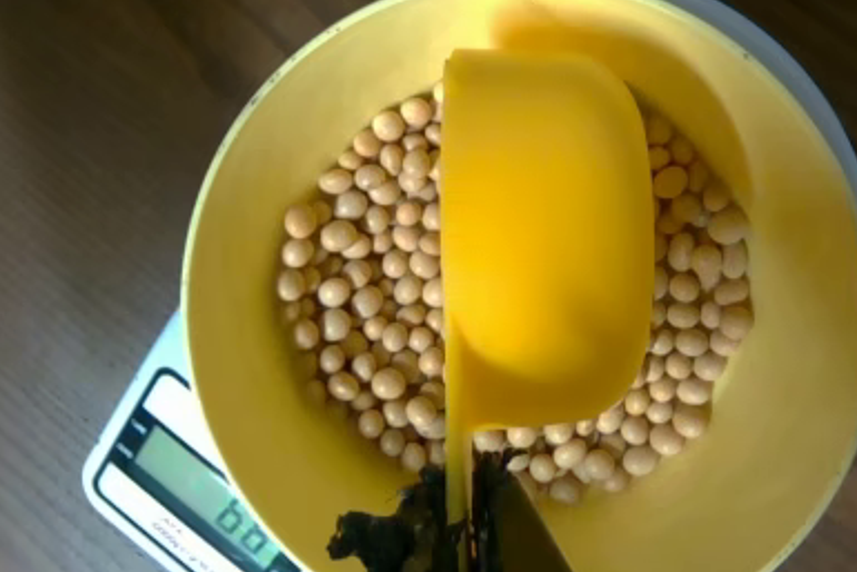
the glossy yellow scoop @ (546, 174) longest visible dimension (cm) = 5.6
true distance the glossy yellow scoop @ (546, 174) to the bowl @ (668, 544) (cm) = 8.3
